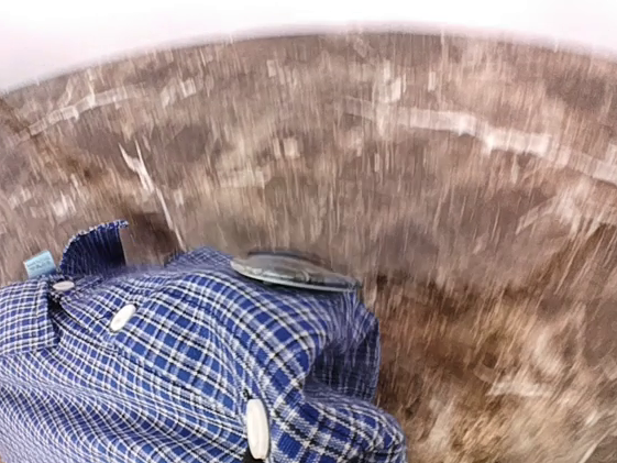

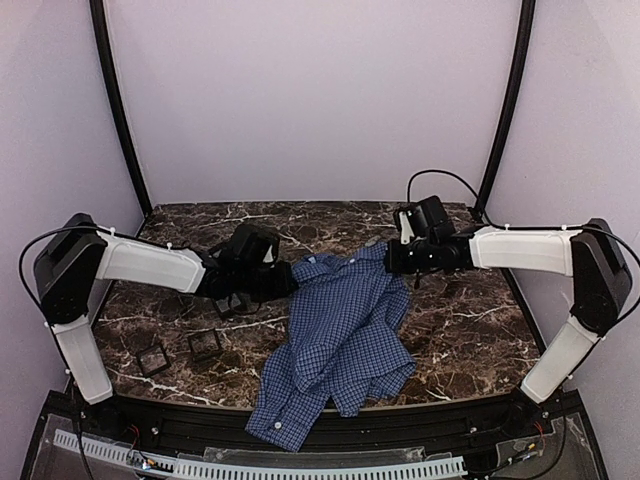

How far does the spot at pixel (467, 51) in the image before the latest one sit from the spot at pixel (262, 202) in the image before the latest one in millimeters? My estimate is 257 millimetres.
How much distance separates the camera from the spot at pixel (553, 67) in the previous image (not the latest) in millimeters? I'd say 304 millimetres.
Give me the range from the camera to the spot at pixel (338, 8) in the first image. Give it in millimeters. I'd say 352 millimetres.
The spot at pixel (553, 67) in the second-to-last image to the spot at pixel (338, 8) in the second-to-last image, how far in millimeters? Approximately 233 millimetres.
